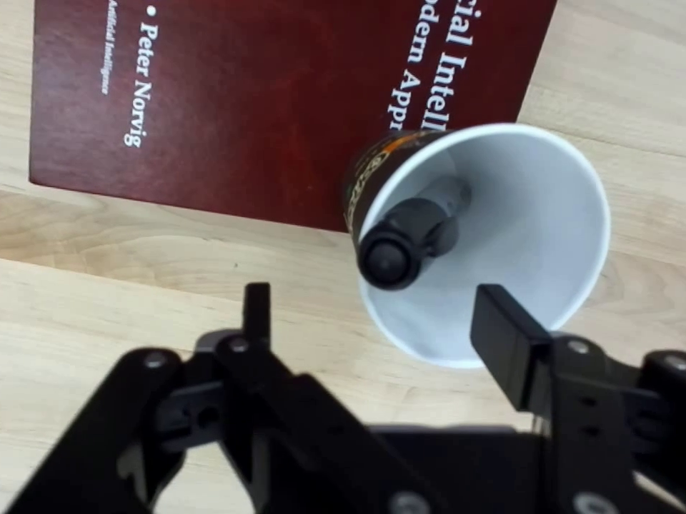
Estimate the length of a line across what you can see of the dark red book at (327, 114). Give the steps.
Real size ≈ 24.2 cm
Edge pixels: (32, 114), (517, 114)
Size in pixels = 517 - 32 = 485 px
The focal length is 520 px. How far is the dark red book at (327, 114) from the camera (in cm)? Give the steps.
Distance from the camera = focal length * real size / size in pixels = 520 * 24.2 / 485 = 25.9 cm
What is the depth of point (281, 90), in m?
0.26
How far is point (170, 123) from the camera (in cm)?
25.9
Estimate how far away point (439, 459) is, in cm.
8.9
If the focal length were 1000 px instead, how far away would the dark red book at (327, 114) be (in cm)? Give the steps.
Distance from the camera = focal length * real size / size in pixels = 1000 * 24.2 / 485 = 49.9 cm
